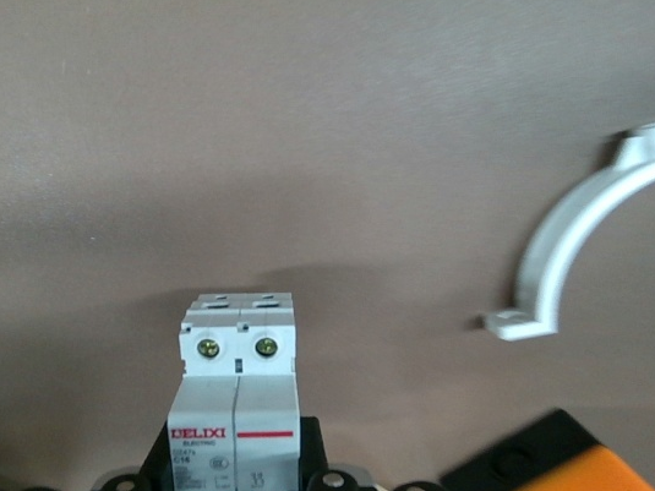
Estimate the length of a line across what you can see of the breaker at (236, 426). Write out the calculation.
Actual size ≈ 3.6 cm
Edges: (168, 428), (299, 425)
Apparent size = √((299 - 168)² + (428 - 425)²) = 131 px
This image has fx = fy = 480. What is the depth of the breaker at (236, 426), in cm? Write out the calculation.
Distance from the camera = focal length × actual size / apparent size = 480 × 3.6 / 131 = 13.2 cm
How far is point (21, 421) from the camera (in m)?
0.230
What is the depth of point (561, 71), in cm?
18.5
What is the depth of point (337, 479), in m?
0.116
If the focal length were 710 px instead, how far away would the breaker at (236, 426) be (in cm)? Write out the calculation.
Distance from the camera = focal length × actual size / apparent size = 710 × 3.6 / 131 = 19.5 cm
